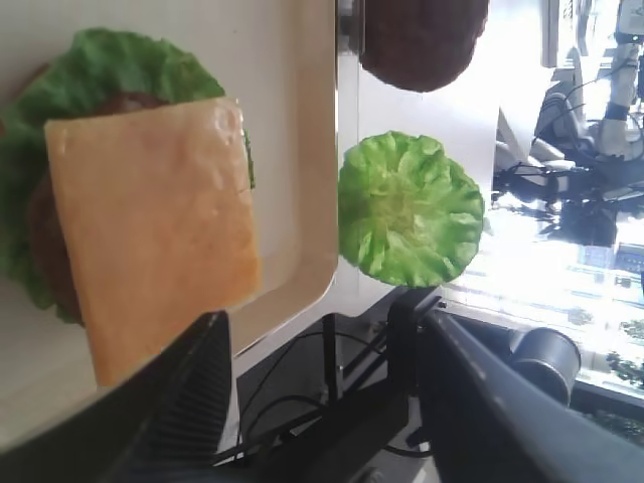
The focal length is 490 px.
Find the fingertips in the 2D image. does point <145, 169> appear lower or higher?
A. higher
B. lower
A.
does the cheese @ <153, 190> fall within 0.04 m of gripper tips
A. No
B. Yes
A.
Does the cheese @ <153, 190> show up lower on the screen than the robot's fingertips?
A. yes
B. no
B.
